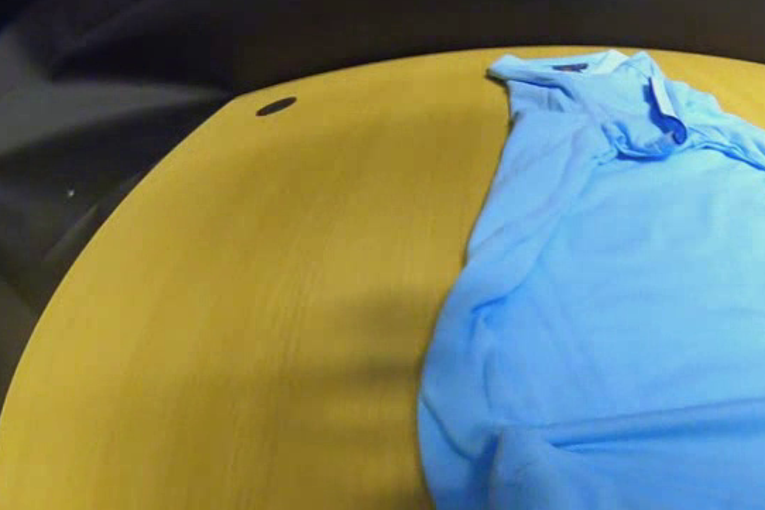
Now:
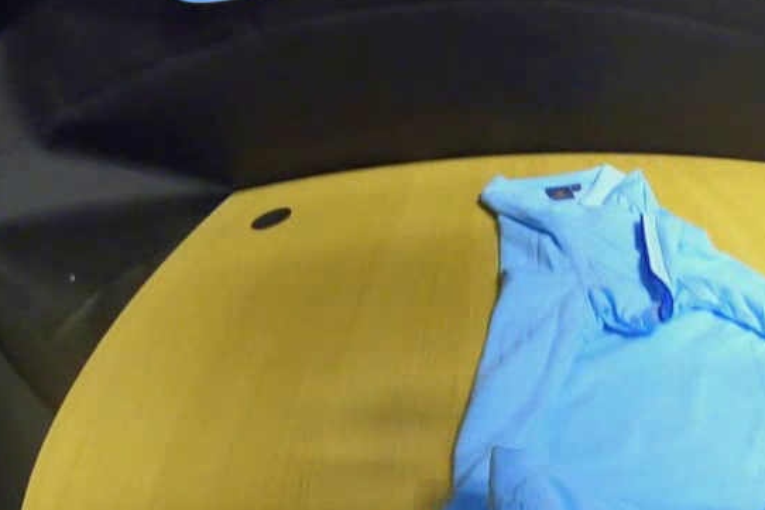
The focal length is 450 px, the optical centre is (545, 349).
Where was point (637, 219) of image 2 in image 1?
[645, 82]
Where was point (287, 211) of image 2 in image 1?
[291, 99]
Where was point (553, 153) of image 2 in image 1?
[561, 45]
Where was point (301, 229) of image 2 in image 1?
[303, 113]
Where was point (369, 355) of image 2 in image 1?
[377, 188]
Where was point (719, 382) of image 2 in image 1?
[736, 203]
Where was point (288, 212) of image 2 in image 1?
[293, 100]
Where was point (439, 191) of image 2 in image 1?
[446, 73]
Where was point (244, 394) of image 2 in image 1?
[246, 235]
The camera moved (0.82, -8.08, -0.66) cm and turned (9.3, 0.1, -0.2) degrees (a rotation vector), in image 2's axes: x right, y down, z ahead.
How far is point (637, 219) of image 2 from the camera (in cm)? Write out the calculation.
Match in image 1: (645, 82)
Lens distortion: too large to triangulate
Depth by eye: about 38.7 cm
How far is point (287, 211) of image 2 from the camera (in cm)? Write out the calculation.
Match in image 1: (291, 99)
Lens distortion: too large to triangulate
Depth by eye: about 46.8 cm
